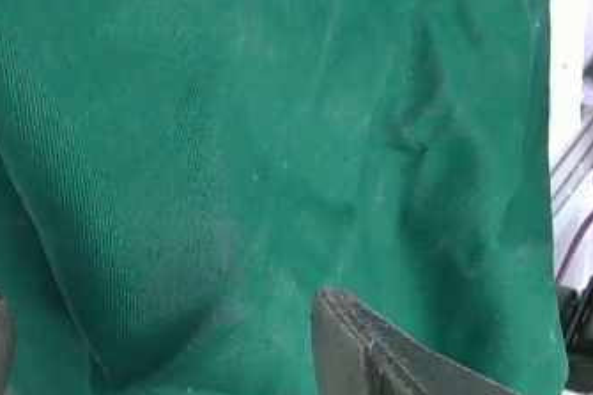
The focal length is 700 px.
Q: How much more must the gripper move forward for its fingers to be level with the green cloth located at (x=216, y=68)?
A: 0.063 m.
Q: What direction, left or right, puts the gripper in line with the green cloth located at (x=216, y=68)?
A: Right.
